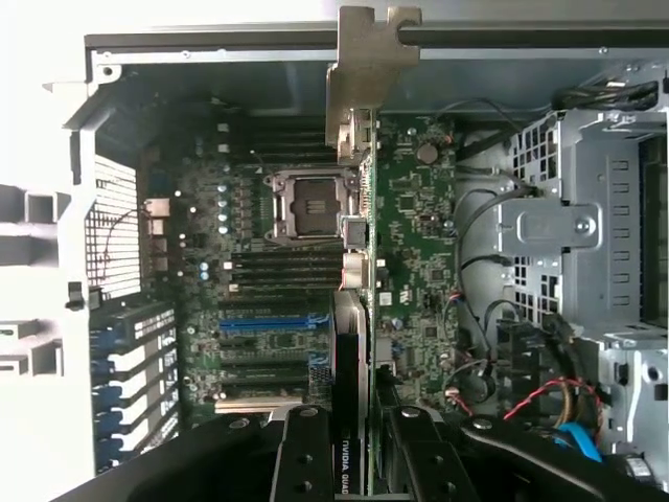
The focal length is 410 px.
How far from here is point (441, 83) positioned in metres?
0.337

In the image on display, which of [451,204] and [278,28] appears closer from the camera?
[278,28]

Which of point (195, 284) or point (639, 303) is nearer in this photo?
point (639, 303)

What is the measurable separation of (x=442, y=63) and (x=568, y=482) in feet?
0.892

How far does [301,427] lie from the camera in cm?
9.7

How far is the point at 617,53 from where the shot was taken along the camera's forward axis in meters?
0.273

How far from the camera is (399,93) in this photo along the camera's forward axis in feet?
1.193

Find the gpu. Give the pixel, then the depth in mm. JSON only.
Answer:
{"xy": [351, 346], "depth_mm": 132}

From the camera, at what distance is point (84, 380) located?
0.873 ft

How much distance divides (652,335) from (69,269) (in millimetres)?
411

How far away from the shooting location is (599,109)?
1.088 ft

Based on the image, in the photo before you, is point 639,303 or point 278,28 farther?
point 639,303

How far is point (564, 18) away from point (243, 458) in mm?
497

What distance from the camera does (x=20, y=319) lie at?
1.396 ft

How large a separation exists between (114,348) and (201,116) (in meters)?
0.227

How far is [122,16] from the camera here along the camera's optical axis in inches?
16.79

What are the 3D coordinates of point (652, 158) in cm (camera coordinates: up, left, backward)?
(8.0, -26.3, -33.6)

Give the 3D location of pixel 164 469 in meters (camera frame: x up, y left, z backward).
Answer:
(-0.042, 0.033, -0.080)
